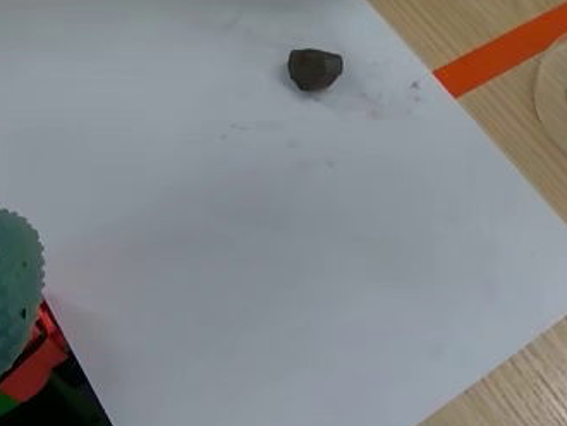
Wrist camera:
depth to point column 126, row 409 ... 27.7 cm
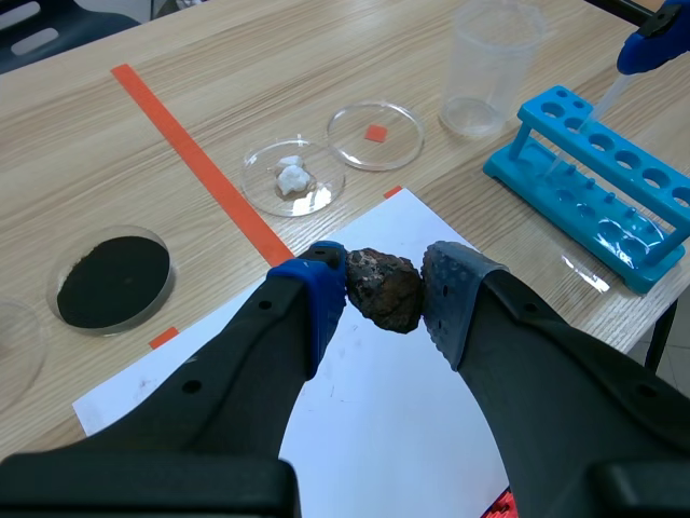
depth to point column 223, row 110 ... 42.9 cm
